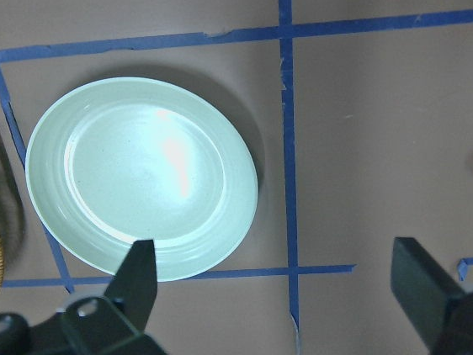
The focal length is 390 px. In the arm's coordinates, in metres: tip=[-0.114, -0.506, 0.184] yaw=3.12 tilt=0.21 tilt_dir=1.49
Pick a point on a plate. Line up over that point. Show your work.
Plate: pixel (134, 161)
Going straight down, the gripper lands at: (265, 109)
Gap right in the image ≈ -0.114 m
Gap up in the image ≈ -0.043 m
Image right, in the arm's axes = (cos(yaw), sin(yaw)) = (cos(3.12), sin(3.12)) = (-1.000, 0.022)
Image up, in the arm's axes = (-sin(yaw), cos(yaw)) = (-0.022, -1.000)
Move = gap right × image right + gap up × image up = -0.114 × (-1.000, 0.022) + (-0.043) × (-0.022, -1.000) = (0.115, 0.040) m
New position = tip + move = (-0.114, -0.506) + (0.115, 0.040) = (0.001, -0.466) m
Distance to move = √(0.115² + 0.040²) = 0.122 m
Lined up already (within 0.02 m)? 0.122 ≥ 0.02, so no
